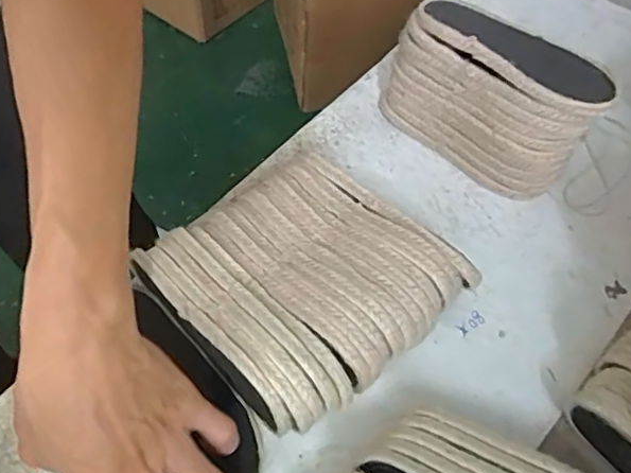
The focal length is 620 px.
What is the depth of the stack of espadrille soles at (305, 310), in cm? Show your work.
Endpoints: (250, 409), (444, 240)
Real size: about 18.4 cm
Apparent size = sqrt((444 - 250)^2 + (409 - 240)^2) = 257 px
Distance = focal length * real size / apparent size = 620 * 18.4 / 257 = 44.4 cm
